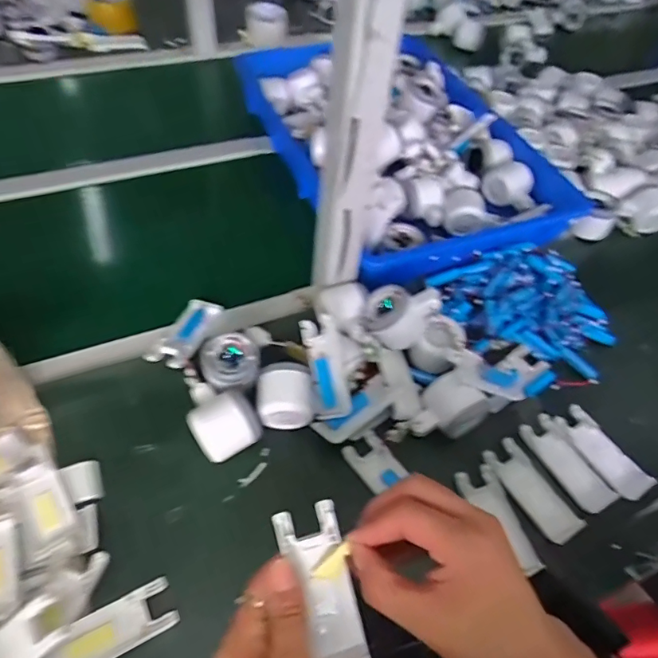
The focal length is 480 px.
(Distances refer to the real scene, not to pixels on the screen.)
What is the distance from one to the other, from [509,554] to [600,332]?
0.43m

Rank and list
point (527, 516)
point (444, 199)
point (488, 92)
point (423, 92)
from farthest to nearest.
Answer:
point (488, 92) → point (423, 92) → point (444, 199) → point (527, 516)

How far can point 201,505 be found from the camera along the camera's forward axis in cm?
47.9

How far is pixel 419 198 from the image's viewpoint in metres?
0.71

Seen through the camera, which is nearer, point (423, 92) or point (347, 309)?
point (347, 309)

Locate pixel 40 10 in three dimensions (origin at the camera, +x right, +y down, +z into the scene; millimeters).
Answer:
(-628, -692, 1045)

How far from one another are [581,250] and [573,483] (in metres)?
0.42

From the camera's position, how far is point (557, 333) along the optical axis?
62.0 centimetres

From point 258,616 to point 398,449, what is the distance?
25.1 centimetres

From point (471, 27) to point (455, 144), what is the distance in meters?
0.57

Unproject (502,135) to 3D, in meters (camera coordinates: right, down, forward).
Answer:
(0.279, -0.311, 0.773)

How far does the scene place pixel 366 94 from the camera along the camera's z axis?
0.40 meters

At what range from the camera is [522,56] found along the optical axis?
1089 mm

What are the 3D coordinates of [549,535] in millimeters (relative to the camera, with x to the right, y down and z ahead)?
(215, 201, 468)

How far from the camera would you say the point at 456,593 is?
27.1cm

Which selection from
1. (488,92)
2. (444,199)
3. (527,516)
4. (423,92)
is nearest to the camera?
(527,516)

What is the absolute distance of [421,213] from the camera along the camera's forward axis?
2.327 feet

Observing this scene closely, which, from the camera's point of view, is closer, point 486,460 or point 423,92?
point 486,460

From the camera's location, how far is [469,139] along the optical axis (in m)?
0.78

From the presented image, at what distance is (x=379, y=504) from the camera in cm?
31.2

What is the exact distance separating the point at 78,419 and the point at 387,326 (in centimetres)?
34.2

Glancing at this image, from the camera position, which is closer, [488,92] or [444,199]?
[444,199]

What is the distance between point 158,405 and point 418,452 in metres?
0.28
